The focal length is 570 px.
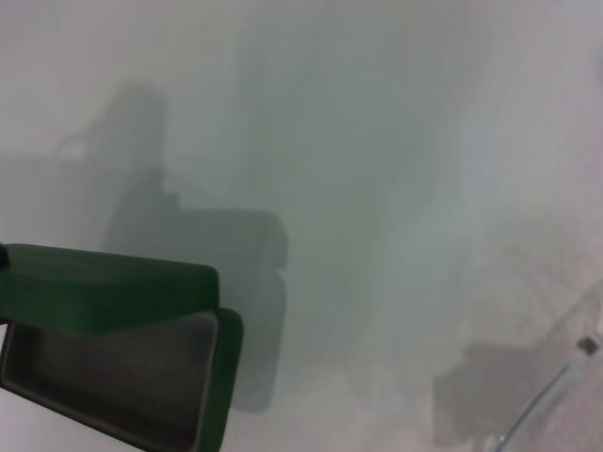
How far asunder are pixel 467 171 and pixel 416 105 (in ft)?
0.14

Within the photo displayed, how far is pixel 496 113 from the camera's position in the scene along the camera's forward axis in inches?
9.97

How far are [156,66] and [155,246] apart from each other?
11.3cm

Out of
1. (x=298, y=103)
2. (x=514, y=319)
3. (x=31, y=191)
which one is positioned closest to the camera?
(x=514, y=319)

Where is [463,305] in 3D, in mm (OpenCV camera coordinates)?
(67, 34, 246)

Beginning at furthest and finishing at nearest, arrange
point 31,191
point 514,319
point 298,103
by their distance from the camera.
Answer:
point 31,191 > point 298,103 > point 514,319

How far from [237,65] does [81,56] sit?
0.14 metres

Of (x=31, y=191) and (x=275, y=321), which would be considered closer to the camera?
(x=275, y=321)

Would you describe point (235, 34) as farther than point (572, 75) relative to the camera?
Yes

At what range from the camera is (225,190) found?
31.9 centimetres

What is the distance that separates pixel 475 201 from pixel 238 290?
0.428 feet

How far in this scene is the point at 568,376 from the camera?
22.5 centimetres

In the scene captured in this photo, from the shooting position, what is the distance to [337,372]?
269mm

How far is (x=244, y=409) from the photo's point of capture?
0.958 feet

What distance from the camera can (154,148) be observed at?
34.8 cm

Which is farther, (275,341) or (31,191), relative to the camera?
(31,191)

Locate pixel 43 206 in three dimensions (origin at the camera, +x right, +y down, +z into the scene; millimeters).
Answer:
(-178, -14, 389)

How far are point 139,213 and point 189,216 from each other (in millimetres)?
38

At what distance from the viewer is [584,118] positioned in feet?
0.77

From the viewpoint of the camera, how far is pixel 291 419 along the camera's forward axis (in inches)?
10.89

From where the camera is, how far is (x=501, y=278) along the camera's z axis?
0.790ft

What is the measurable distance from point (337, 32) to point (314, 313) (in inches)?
5.71

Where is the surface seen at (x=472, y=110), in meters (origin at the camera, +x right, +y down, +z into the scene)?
(0.074, -0.053, 0.258)
